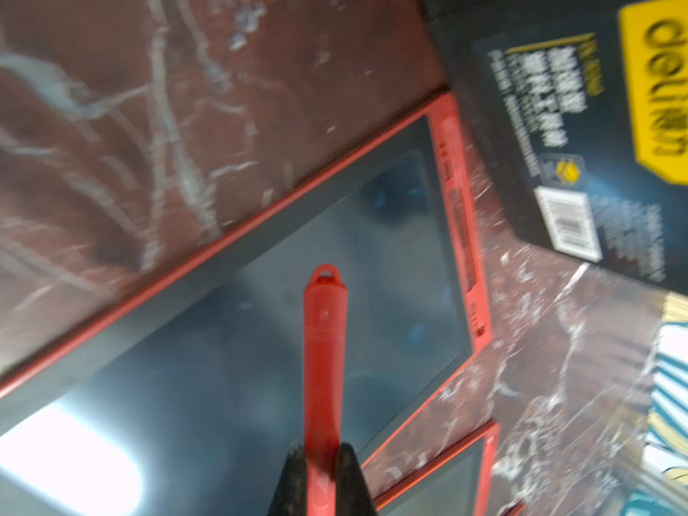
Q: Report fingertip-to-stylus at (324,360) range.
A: 1.3 inches in a straight line.
